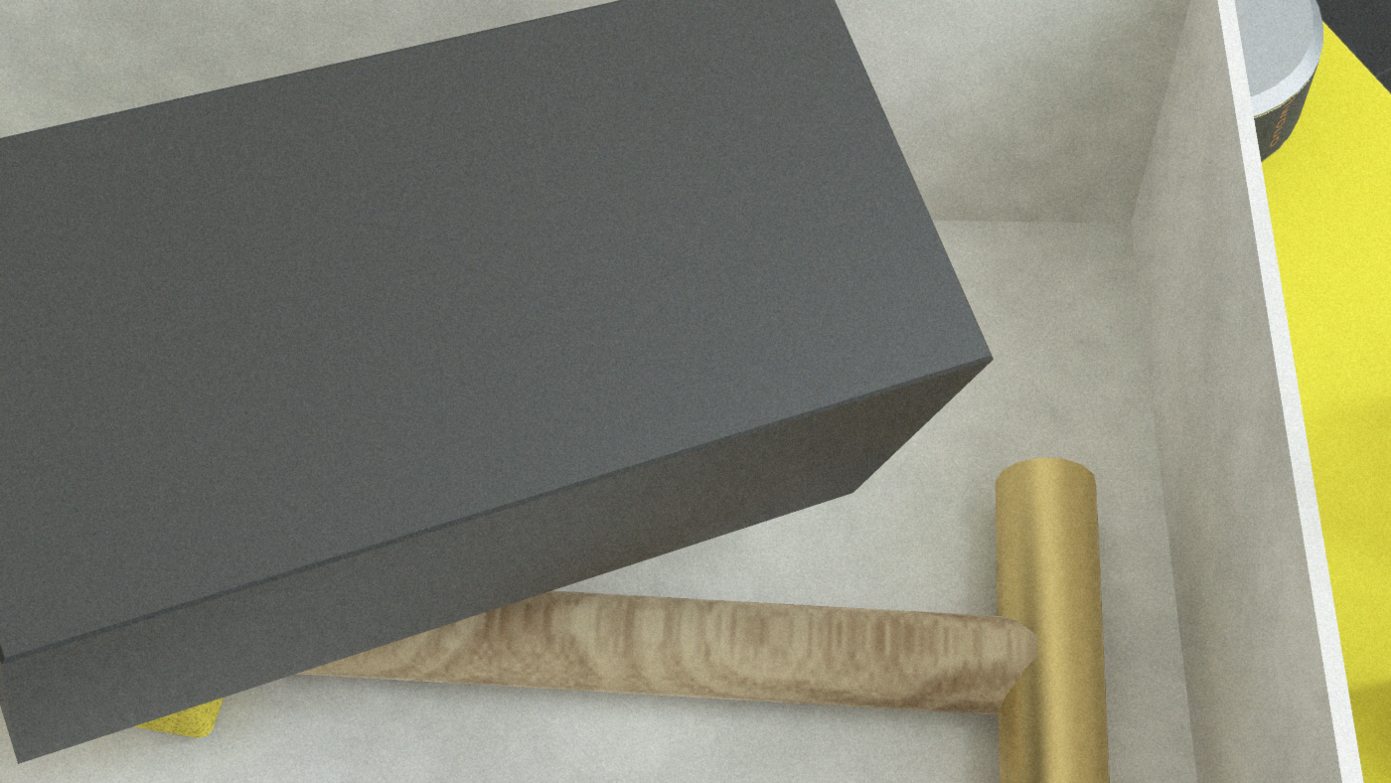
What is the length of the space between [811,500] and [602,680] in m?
0.073

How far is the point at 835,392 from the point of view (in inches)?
17.23

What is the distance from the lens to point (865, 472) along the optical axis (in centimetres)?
51.5

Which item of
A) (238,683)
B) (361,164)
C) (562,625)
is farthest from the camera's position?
(562,625)

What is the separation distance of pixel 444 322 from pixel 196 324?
4.7 centimetres

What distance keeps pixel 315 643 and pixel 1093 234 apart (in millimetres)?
289

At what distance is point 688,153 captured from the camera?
0.448 meters

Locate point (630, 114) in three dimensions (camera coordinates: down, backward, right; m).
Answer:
(-0.058, -0.448, -0.014)

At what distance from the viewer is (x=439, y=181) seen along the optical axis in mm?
432

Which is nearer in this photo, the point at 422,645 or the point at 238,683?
the point at 238,683

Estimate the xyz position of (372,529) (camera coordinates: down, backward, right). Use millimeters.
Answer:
(26, -403, -60)

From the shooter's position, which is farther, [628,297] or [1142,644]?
[1142,644]

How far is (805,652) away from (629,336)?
138mm

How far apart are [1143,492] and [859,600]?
0.086m

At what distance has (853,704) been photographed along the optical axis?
1.793 feet

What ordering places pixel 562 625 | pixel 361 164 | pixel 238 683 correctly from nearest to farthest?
pixel 361 164 → pixel 238 683 → pixel 562 625

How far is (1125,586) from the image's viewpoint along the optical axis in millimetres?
576

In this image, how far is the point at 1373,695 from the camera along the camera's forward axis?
1.843ft

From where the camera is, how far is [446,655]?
54.2cm

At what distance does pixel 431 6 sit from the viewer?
574mm

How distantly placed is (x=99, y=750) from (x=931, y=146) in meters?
0.281

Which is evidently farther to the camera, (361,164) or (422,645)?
(422,645)

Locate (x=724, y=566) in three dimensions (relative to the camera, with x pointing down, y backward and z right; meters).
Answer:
(0.047, -0.580, 0.008)
